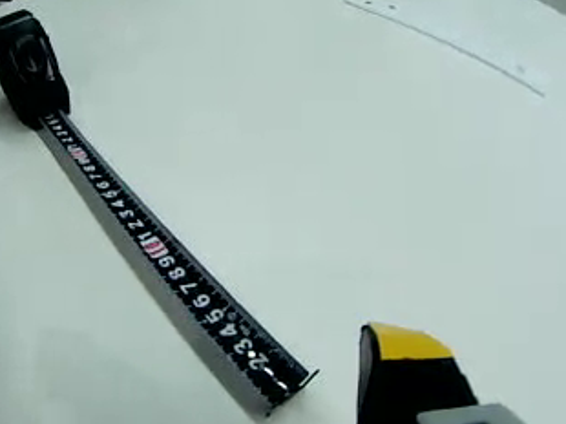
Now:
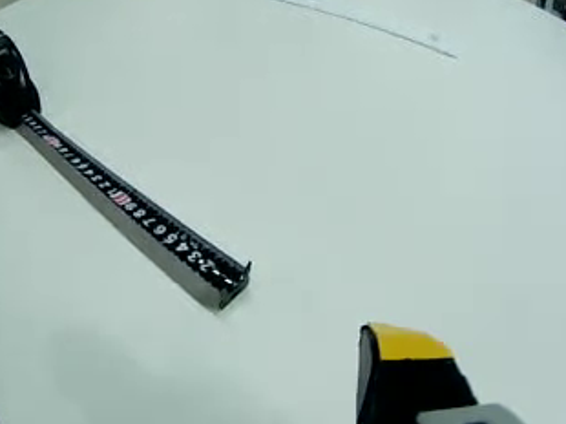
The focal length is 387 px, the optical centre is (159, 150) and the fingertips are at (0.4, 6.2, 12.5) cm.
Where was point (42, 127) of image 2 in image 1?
[68, 133]
